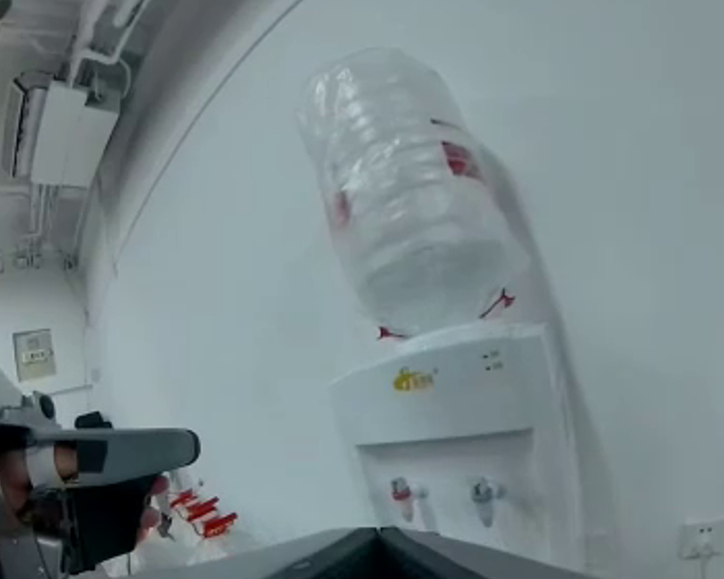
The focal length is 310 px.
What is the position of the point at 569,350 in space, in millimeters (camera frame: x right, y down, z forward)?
(379, 95, 496)

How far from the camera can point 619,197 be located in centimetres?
46.8

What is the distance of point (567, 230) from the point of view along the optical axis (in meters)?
0.520

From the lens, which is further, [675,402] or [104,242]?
[104,242]

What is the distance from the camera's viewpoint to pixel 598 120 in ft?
1.618

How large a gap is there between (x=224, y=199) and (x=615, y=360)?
4.297ft

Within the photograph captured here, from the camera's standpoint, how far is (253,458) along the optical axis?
1050 millimetres

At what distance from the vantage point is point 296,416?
0.902 meters

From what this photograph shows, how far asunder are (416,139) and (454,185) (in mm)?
86

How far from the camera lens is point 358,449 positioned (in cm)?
40.7

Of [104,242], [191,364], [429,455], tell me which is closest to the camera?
[429,455]

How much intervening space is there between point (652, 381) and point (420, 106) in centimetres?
59.2

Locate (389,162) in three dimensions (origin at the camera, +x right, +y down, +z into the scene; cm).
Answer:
(3.8, -18.1, 44.8)

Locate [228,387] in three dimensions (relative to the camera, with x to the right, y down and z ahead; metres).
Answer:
(-0.532, 0.365, 1.142)

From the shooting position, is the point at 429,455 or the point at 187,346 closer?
the point at 429,455

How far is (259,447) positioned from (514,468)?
3.250 ft

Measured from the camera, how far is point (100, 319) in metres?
2.734

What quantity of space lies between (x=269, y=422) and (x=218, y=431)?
416 millimetres

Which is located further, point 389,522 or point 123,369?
point 123,369

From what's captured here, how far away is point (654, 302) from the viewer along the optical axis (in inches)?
16.46

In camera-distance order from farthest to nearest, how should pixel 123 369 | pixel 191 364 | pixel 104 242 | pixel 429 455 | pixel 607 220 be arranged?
1. pixel 104 242
2. pixel 123 369
3. pixel 191 364
4. pixel 607 220
5. pixel 429 455

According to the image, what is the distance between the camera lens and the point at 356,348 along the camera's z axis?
77.8 cm

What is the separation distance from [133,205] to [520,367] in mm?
2487
